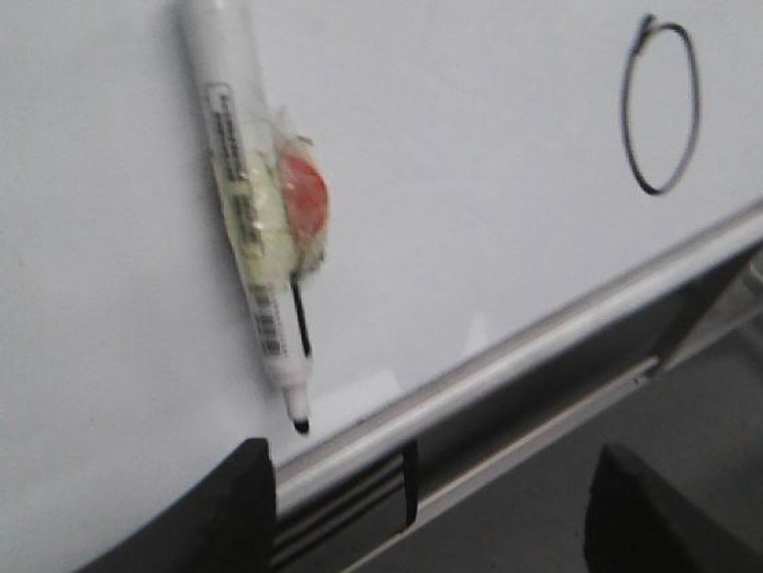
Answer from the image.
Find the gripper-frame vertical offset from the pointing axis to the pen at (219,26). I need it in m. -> 0.076 up
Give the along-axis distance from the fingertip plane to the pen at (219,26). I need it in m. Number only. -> 0.075
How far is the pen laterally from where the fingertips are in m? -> 0.050 left
